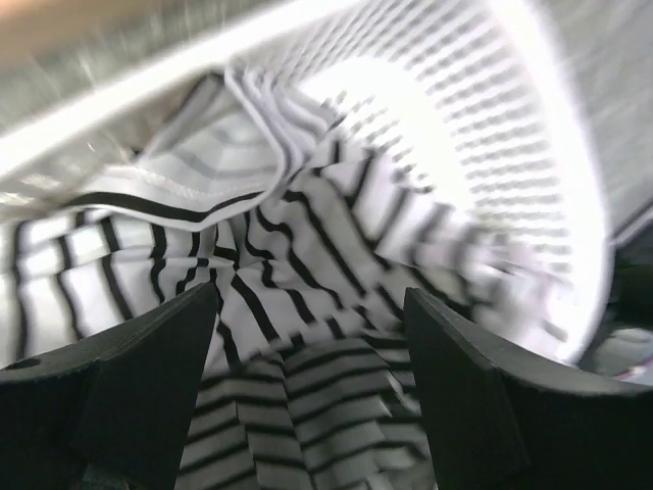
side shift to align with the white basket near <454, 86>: 3 inches to the right
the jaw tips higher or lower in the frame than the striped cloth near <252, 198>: lower
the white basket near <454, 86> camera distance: 10 inches
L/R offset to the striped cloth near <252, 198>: 1 inch to the left
